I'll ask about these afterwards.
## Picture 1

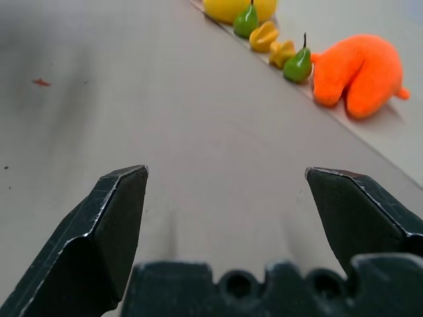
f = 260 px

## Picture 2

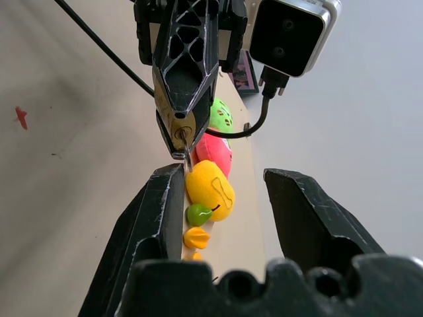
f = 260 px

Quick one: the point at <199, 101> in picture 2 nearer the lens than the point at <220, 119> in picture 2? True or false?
true
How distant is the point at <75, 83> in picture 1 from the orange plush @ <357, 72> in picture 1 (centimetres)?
26.9 centimetres
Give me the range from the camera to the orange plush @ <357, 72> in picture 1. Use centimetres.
26.4 centimetres
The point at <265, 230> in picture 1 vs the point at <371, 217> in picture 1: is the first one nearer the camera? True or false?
false
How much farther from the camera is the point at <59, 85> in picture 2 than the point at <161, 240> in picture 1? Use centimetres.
6.8 centimetres
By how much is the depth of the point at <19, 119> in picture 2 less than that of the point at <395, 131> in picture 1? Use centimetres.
8.5 centimetres
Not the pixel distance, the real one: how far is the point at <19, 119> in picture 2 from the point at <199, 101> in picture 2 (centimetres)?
14.9 centimetres
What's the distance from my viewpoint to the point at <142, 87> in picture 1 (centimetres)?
23.7 centimetres
